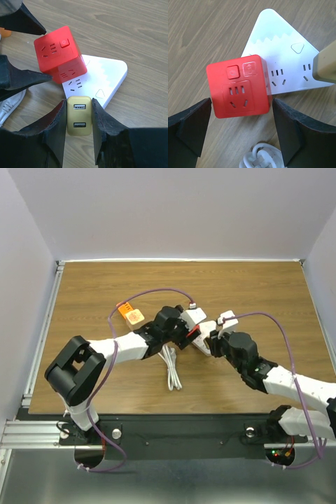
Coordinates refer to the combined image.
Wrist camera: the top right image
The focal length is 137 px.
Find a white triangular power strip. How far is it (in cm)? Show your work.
Location: (284, 49)
Endpoints: (255, 23), (308, 88)
Apparent size = √((308 - 255)² + (88 - 23)²) = 84 px
Physical size ≈ 11.3 cm
Distance = focal length × physical size / apparent size = 137 × 11.3 / 84 = 18.4 cm
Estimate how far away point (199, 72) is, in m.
0.253
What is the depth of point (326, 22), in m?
0.210
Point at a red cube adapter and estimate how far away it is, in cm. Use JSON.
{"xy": [238, 86], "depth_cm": 13.7}
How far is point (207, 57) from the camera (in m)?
0.253
